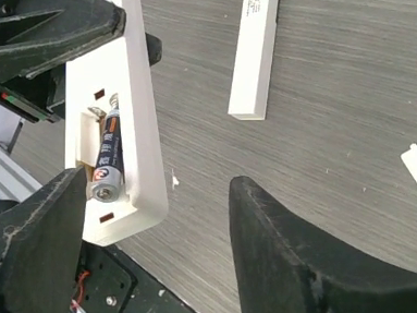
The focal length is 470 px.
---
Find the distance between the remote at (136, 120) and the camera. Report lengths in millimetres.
179 mm.
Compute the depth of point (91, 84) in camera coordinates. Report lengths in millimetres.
201 mm.
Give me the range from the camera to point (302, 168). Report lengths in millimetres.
430 mm.
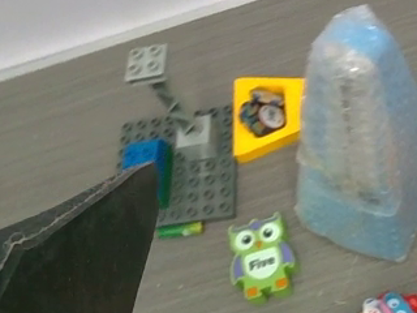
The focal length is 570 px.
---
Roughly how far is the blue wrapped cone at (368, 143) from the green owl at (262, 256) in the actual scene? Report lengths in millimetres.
168 mm.
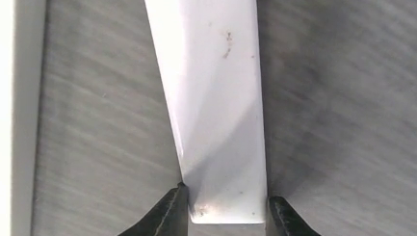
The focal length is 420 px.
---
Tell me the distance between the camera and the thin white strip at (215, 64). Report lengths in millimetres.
119 mm.
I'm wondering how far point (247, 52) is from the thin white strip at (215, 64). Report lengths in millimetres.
10 mm.
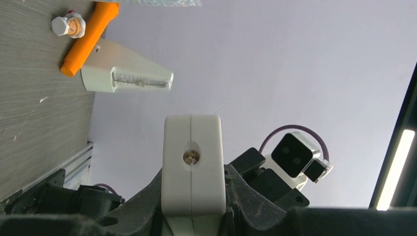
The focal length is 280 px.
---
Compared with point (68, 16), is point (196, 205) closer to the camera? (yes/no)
Yes.
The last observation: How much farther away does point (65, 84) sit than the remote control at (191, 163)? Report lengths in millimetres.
462 mm.
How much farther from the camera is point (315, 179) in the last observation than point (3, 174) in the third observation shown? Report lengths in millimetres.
185 mm.
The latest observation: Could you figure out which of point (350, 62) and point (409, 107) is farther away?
Point (409, 107).
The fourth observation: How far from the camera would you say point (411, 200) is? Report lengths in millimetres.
2075 mm.
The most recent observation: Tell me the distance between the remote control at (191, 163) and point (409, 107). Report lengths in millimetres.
2674 mm.
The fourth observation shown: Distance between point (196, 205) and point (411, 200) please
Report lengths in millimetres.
2592 mm.
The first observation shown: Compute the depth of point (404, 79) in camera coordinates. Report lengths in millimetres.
395 mm.
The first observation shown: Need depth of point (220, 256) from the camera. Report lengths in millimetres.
459 mm.
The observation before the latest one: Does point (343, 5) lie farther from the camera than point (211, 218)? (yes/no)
No.
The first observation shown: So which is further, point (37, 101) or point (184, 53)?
Point (184, 53).
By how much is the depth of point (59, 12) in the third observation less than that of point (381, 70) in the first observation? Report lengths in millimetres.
284 mm.
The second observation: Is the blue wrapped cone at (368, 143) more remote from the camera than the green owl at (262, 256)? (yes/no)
No.
